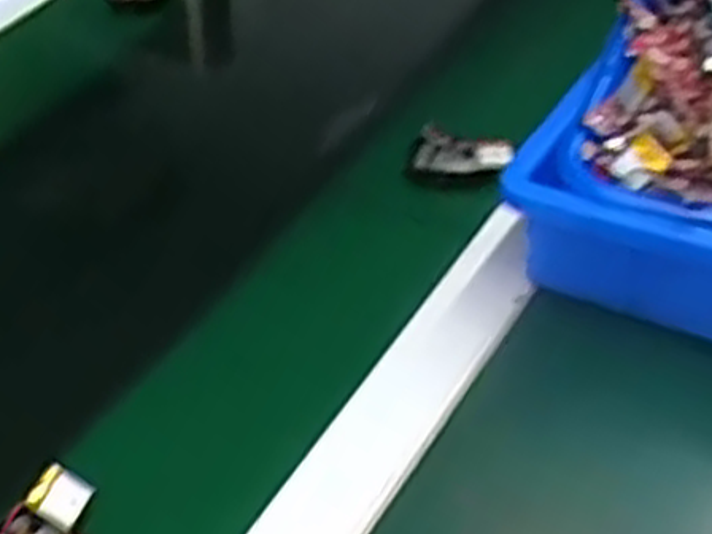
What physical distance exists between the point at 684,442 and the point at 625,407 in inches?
1.09

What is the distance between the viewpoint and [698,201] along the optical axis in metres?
0.51

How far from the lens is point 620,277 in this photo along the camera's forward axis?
0.54 metres

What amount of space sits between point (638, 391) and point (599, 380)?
0.02 meters

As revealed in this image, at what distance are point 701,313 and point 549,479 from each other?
0.10 m

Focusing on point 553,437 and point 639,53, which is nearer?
point 553,437

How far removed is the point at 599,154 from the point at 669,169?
3.2cm

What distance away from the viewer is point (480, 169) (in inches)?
25.60

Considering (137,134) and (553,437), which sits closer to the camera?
(553,437)

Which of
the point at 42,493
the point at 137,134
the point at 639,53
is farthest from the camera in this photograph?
the point at 137,134

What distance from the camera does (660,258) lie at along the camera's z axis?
51.7 cm

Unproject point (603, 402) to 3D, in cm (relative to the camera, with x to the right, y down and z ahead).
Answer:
(10.6, 5.9, 52.0)

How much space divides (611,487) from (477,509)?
2.24 inches

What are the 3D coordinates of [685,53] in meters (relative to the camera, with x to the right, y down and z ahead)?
(0.156, -0.102, 0.581)

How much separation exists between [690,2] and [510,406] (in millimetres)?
250

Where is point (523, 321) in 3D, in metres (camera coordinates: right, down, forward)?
(0.074, 0.025, 0.532)

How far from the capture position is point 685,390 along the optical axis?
53.3 cm

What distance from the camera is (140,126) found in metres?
1.94

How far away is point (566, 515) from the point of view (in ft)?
1.68

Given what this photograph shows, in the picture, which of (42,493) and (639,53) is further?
(639,53)

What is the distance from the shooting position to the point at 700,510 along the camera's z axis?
1.655ft

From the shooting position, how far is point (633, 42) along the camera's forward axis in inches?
23.06

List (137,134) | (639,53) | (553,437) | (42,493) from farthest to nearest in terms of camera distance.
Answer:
1. (137,134)
2. (639,53)
3. (553,437)
4. (42,493)
